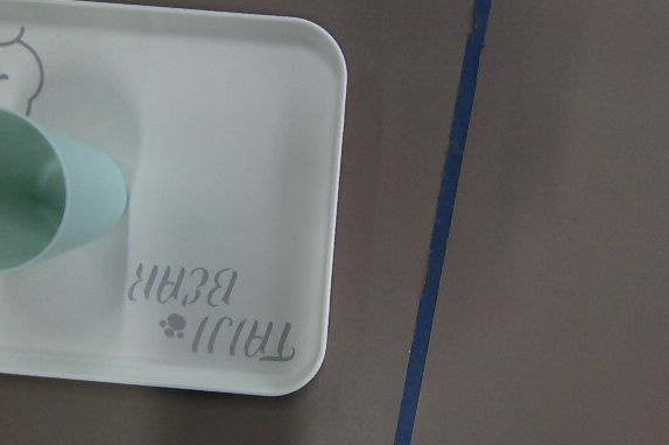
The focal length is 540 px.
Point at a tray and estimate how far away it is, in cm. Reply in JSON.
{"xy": [225, 145], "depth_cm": 32.5}
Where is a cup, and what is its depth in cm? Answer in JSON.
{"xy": [39, 197], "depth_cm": 32.3}
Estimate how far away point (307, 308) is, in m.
0.33
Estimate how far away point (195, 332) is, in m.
0.33
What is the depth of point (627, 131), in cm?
32.5
